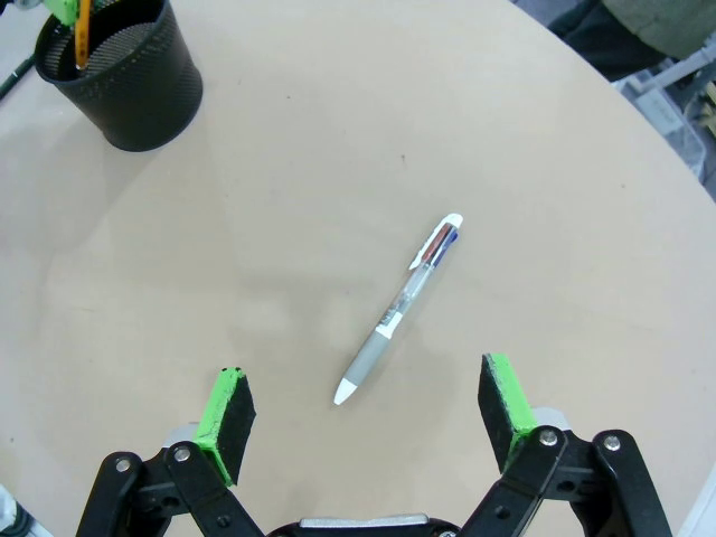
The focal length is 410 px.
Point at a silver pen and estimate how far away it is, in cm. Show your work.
Location: (443, 235)
Opposite edges: (336, 404), (456, 214)
Size in the image = sqrt((456 - 336)**2 + (404 - 214)**2) = 225 px
Actual size ~ 14.1 cm
Depth = focal length * actual size / size in the image = 410 * 14.1 / 225 = 25.7 cm
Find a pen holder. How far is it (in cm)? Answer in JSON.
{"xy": [138, 90], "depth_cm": 17.9}
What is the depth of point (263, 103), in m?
0.25
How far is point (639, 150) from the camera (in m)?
0.29
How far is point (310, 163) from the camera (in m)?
0.25
